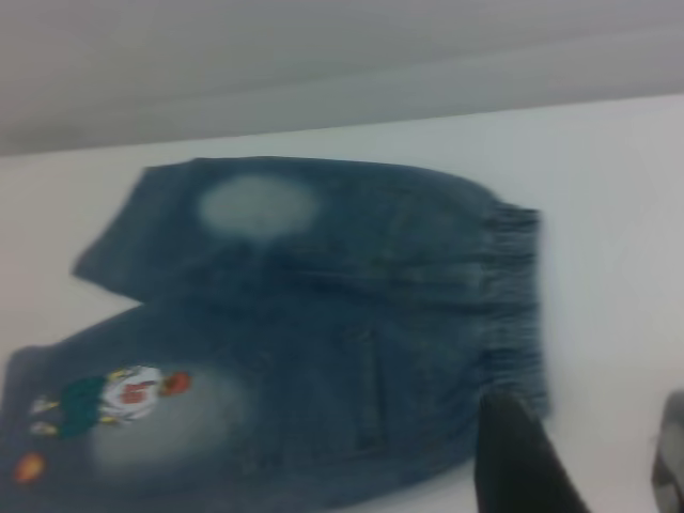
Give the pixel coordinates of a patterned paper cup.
I can't spot any patterned paper cup.
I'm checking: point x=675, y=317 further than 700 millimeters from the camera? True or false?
false
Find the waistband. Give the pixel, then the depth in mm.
x=517, y=311, 533 millimeters
